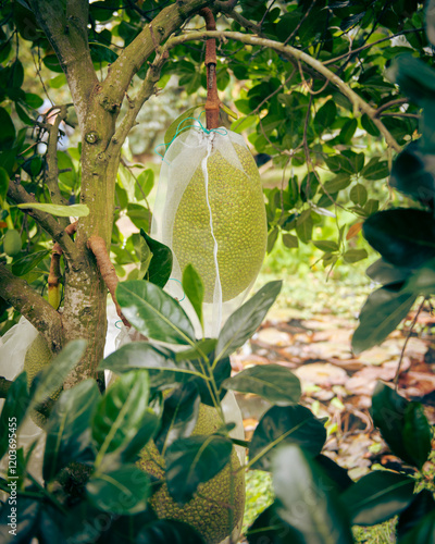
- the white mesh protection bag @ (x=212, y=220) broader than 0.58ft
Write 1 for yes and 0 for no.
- 1
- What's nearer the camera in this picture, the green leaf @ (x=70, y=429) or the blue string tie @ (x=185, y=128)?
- The green leaf.
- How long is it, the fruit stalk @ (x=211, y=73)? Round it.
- Roughly 1ft.
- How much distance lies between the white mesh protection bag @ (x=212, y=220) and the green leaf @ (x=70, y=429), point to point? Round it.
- Roughly 2ft.
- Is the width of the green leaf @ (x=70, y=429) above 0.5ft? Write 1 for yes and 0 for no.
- 0
